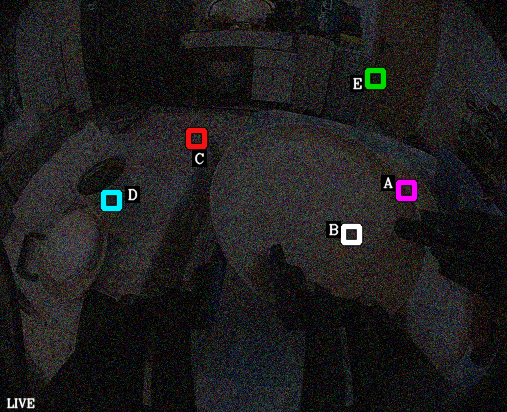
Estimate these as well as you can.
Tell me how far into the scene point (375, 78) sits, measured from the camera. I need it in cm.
187.3 centimeters
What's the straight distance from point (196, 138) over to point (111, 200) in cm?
42.8 centimeters
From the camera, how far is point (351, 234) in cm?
16.5 centimeters
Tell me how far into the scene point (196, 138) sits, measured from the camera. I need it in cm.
61.9 centimeters
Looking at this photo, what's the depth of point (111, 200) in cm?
24.7 centimeters
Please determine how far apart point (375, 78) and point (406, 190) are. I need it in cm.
290.0 centimeters
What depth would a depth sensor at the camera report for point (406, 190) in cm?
16.6 centimeters
